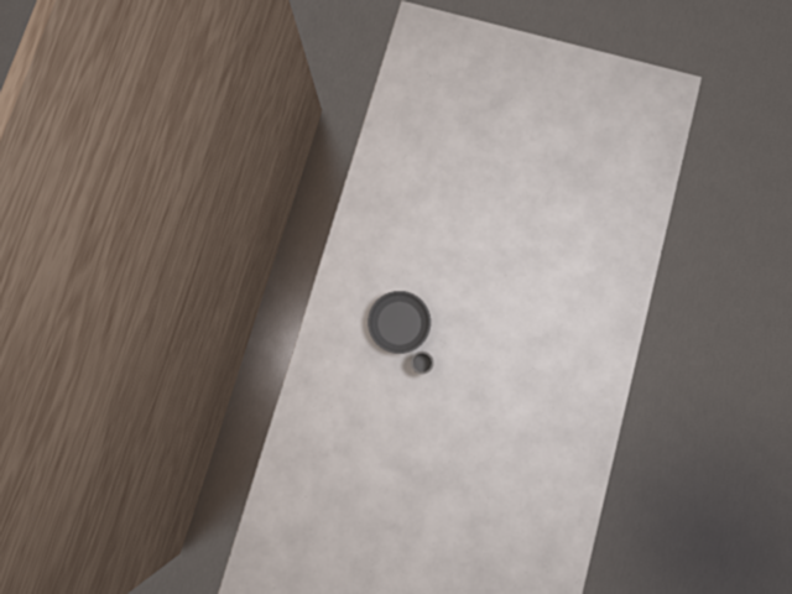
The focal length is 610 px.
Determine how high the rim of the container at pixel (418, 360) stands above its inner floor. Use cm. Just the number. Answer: 3.3
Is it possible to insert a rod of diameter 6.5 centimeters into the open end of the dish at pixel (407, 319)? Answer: yes
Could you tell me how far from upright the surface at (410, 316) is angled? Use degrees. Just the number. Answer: 89
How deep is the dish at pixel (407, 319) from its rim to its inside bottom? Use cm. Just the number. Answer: 2.2
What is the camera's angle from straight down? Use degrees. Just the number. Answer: 8
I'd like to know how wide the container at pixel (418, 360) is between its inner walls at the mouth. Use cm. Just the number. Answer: 3.4
